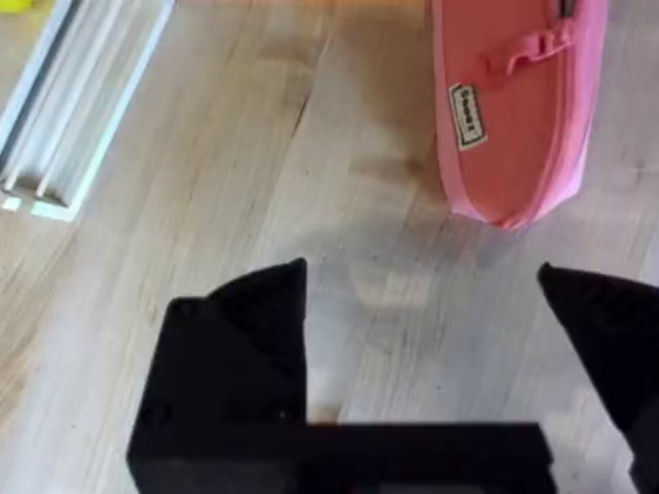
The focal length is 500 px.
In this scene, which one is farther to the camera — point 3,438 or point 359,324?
point 3,438

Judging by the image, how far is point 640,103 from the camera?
307mm

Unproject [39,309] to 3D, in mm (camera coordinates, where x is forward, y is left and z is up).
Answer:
(369, 219, -47)

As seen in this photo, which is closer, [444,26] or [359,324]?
[444,26]

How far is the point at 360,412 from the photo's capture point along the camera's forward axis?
31.4 cm

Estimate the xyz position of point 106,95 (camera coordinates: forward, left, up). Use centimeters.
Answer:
(36.9, 16.7, 11.3)

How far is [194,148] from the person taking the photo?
0.359m

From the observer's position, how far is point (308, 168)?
0.341 meters

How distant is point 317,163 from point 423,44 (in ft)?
0.345

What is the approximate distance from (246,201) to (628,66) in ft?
0.829

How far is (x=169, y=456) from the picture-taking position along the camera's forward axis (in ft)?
0.310

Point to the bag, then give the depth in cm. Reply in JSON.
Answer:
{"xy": [512, 111], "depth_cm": 25.1}

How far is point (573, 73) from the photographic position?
0.232 metres

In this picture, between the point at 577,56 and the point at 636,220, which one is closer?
the point at 577,56

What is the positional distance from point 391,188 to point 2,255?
1.000 ft

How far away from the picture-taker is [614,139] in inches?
12.09

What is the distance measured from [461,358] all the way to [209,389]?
0.738 feet

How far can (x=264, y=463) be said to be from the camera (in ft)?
0.303
